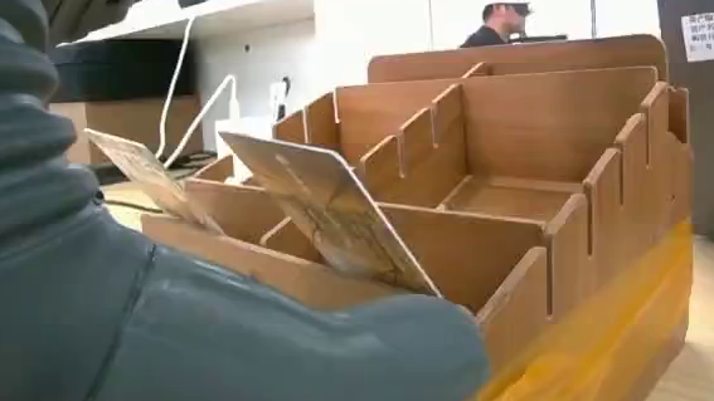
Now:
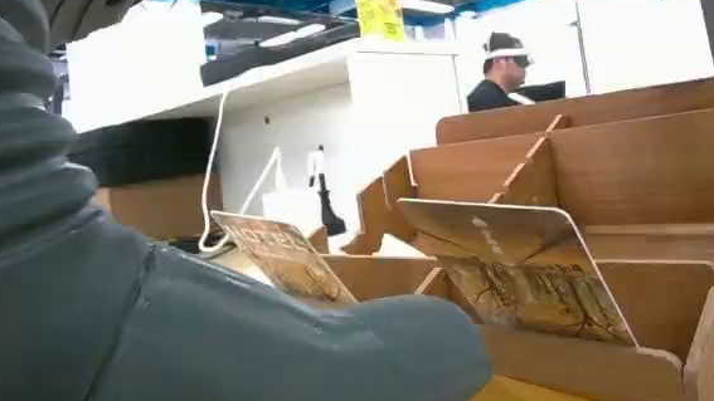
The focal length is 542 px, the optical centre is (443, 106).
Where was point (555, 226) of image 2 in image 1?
[336, 171]
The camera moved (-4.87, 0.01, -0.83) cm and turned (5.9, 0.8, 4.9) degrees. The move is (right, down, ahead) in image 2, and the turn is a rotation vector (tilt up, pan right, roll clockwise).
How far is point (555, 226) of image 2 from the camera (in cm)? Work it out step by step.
In image 1: (336, 171)
Lens distortion: small
With the camera's turn undone = (336, 171) rotated by (-5.9, -0.8, -4.9) degrees = (335, 238)
Parallax in x = 335 - 555 = -220 px
Pixels from centre = 335 - 443 = -108 px
Depth = (focal length · move right - pixels from centre · move ahead) / parallax = (542 · (-4.87) - (-108) · (-0.83)) / (-220) = (-2639.54 - 89.64) / (-220) = -2729.18 / (-220) = 12.4 cm
